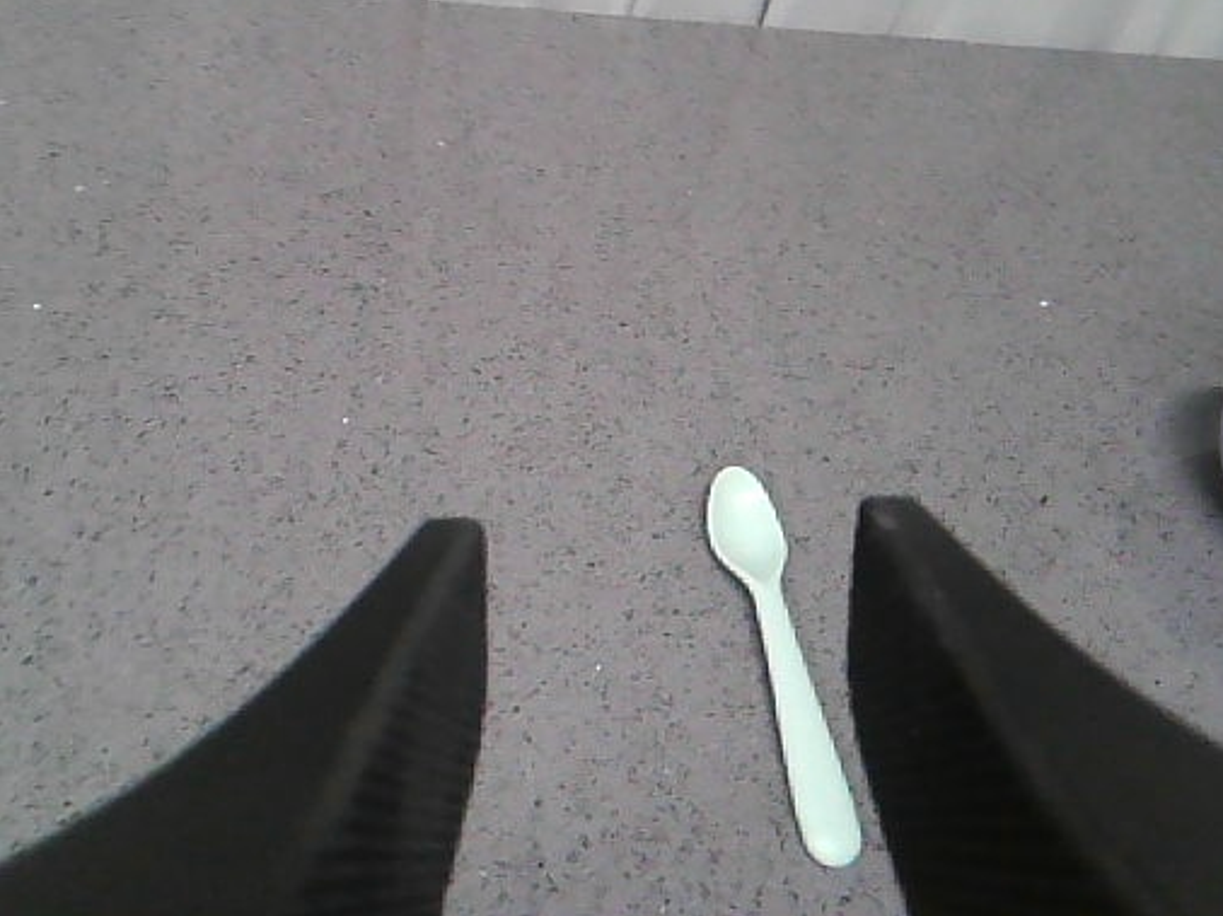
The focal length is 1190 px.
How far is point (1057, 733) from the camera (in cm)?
7.7
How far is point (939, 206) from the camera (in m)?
0.714
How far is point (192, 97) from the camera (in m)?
0.618
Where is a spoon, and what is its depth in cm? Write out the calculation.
Position in the image: (743, 518)
Endpoints: (725, 468), (846, 862)
Size in pixels = √((846 − 725)² + (862 − 468)²) = 412 px
Physical size ≈ 15.9 cm
Depth = focal length × physical size ÷ size in pixels = 1190 × 15.9 ÷ 412 = 45.9 cm
